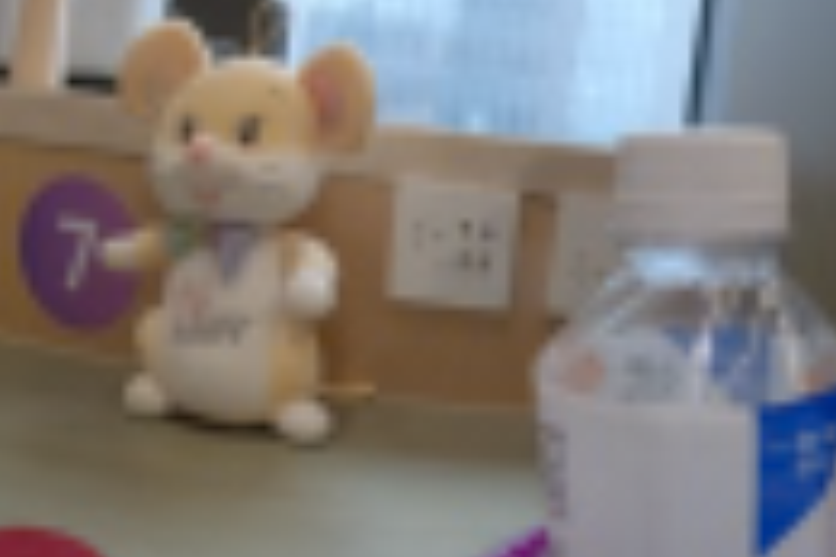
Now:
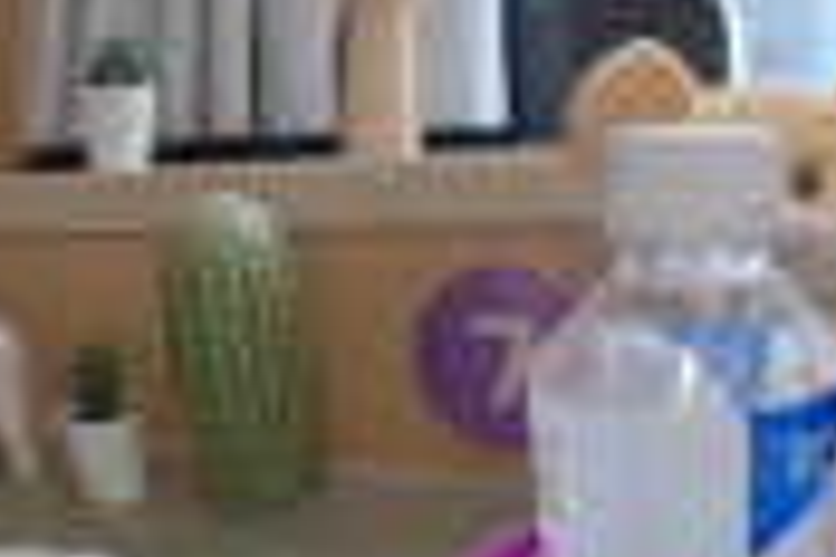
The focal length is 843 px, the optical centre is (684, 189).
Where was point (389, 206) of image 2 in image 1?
[19, 123]
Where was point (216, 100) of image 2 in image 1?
out of view
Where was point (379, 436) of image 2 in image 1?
out of view
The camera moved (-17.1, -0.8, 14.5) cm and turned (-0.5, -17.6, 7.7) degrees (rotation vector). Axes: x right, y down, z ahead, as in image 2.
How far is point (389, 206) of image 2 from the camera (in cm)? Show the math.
In image 1: (19, 123)
Lens distortion: too large to triangulate
Estimated depth ~ 47.4 cm
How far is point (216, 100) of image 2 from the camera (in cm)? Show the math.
In image 1: out of view, so can't triangulate
Estimated depth ~ 73.7 cm
